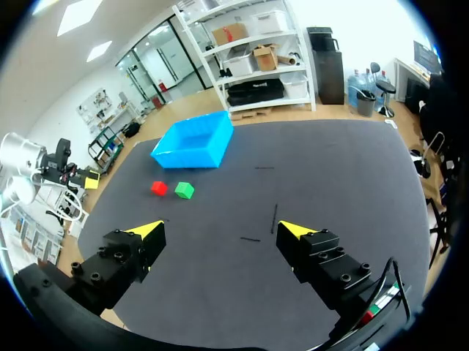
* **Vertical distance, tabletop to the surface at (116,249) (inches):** 9
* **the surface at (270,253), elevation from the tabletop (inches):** 0
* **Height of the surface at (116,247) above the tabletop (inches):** 9
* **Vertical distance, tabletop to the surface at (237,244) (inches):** 0
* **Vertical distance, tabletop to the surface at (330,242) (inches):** 7
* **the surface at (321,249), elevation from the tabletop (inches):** 7
